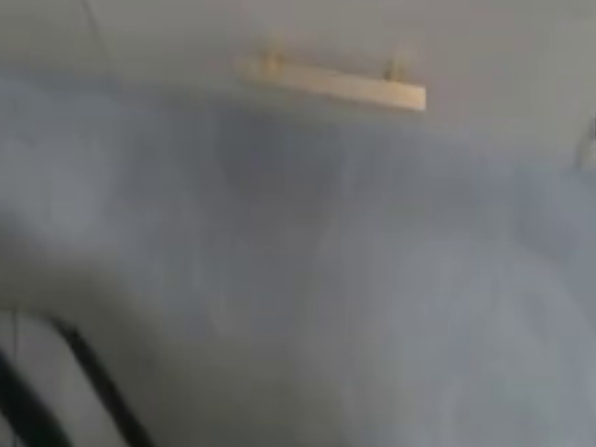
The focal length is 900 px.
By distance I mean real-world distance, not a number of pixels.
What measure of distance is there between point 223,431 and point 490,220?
0.991ft

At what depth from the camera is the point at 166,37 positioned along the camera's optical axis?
2.228 ft

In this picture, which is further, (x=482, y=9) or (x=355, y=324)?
(x=355, y=324)

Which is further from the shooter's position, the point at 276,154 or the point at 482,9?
the point at 276,154

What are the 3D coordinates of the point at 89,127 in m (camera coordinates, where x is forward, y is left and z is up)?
(0.871, 0.207, 0.095)

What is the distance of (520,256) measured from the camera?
2.717 feet

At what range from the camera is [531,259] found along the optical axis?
2.714 feet

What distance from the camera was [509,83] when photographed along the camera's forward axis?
65.2cm

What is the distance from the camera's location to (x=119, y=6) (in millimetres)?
653

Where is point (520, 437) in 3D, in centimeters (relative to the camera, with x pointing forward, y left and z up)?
(77.5, -17.7, -17.2)

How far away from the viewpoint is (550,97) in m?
0.659

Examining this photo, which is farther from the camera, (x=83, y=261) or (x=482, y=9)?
(x=83, y=261)

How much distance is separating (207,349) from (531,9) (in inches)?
16.40

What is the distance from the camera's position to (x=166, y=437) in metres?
0.805

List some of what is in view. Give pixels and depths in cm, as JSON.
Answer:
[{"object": "grey floor", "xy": [429, 404], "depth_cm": 78.7}]

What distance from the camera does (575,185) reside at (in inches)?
33.16

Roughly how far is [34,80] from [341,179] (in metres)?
0.326

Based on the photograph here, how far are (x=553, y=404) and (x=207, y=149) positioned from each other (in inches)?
14.78
